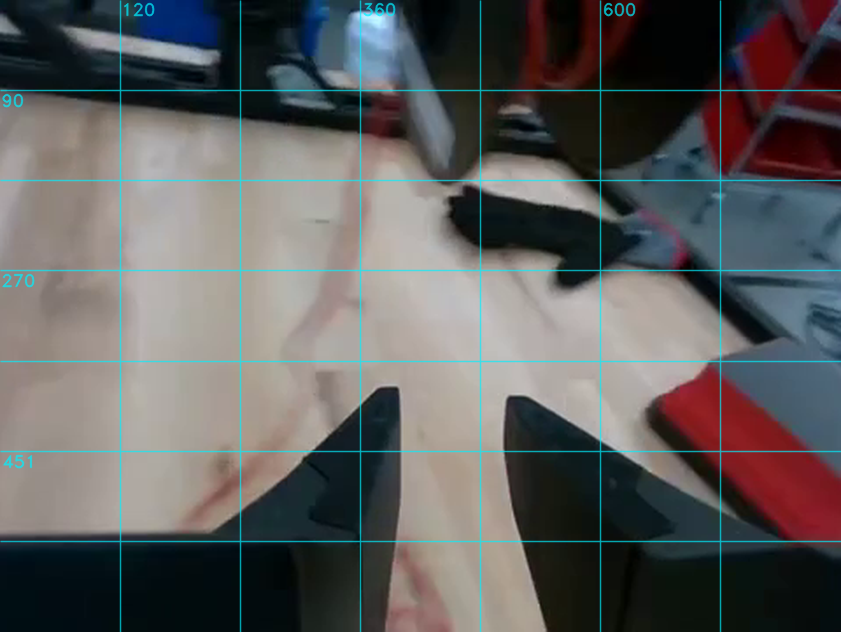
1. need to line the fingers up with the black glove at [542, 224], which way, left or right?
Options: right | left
right
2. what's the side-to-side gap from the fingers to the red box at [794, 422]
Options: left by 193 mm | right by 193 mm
right by 193 mm
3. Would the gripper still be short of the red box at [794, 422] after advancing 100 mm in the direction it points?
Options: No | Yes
Yes
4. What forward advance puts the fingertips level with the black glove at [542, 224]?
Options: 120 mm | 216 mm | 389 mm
389 mm
